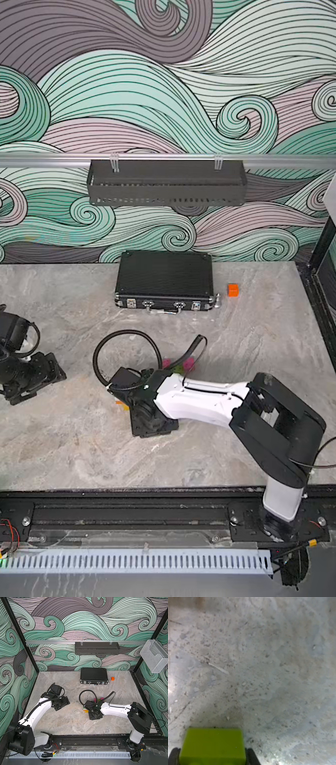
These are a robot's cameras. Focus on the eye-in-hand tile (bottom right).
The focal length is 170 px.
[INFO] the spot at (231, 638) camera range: 83 mm.
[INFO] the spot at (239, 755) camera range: 86 mm.
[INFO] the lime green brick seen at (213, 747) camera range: 87 mm.
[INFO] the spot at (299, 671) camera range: 97 mm.
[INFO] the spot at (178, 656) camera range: 81 mm.
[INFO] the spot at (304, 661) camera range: 96 mm.
